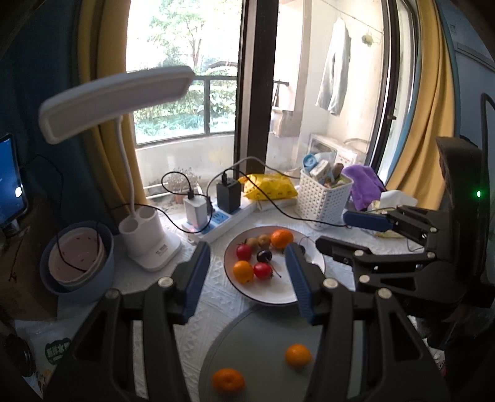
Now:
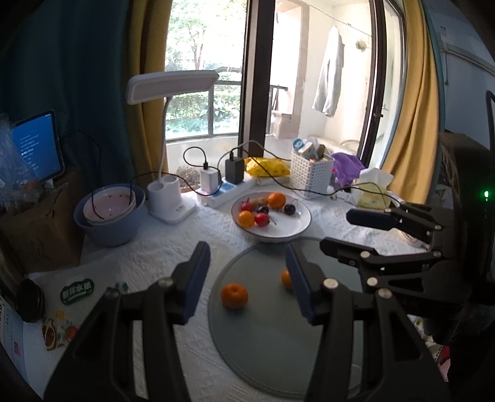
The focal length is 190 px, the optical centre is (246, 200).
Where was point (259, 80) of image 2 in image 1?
[260, 76]
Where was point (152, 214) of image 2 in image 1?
[128, 256]
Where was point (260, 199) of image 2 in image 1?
[261, 238]
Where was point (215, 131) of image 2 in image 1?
[212, 129]
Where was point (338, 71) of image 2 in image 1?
[345, 67]
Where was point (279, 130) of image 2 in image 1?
[279, 127]
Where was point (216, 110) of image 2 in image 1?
[213, 106]
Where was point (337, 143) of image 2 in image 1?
[341, 141]
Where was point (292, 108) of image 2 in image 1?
[294, 104]
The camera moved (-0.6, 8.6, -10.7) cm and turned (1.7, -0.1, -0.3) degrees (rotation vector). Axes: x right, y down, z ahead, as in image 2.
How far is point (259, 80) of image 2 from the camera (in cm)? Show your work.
Match in image 1: (260, 76)
Lens distortion: too large to triangulate
Depth by eye ≈ 49.1 cm
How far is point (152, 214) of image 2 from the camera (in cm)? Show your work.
Match in image 1: (128, 256)
Lens distortion: too large to triangulate
Depth by eye ≈ 41.2 cm
